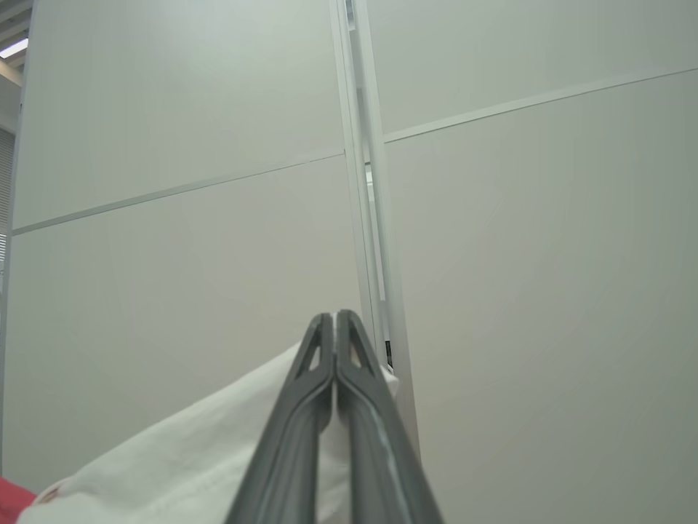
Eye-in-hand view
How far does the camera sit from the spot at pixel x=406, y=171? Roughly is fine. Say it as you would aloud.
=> fifty-nine centimetres
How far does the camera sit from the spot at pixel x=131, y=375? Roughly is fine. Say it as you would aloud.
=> sixty-three centimetres
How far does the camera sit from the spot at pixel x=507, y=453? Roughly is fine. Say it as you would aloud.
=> fifty centimetres
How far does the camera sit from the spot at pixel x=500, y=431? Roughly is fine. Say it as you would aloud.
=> fifty centimetres
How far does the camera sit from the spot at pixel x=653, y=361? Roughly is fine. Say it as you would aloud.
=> forty-eight centimetres
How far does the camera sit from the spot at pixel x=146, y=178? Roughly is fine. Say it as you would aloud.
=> seventy centimetres
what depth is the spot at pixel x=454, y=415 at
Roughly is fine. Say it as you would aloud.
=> fifty-one centimetres
